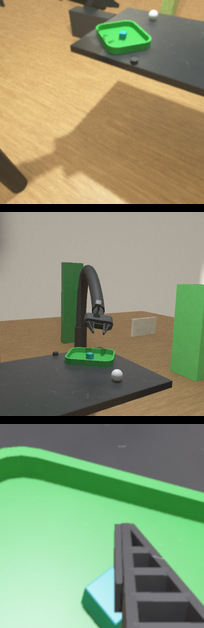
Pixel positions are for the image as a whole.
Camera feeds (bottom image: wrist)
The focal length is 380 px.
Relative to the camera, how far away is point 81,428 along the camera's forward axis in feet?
1.04

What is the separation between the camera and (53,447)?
0.30m

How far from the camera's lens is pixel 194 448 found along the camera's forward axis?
325 millimetres

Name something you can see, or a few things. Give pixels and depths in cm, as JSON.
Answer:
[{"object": "tray", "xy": [68, 546], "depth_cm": 26.1}, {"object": "cube", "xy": [103, 602], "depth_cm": 21.8}]

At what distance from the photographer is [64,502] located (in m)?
0.28
